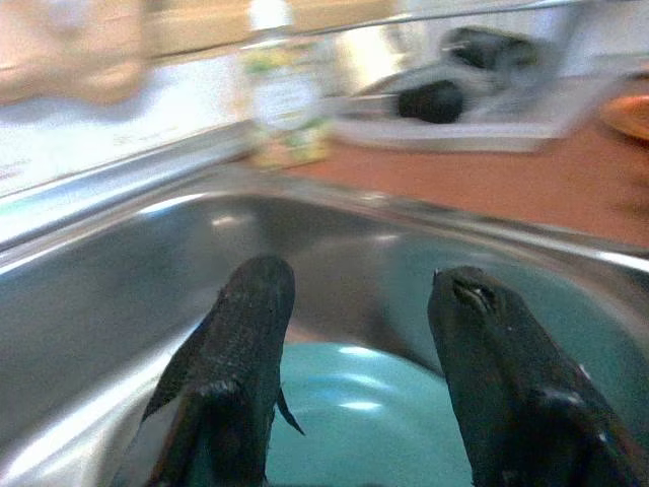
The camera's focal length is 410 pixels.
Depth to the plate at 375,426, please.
0.292 m
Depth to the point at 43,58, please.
0.341 m
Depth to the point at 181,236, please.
0.375 m
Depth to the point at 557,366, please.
0.063 m
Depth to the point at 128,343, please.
0.365 m
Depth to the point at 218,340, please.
0.067 m
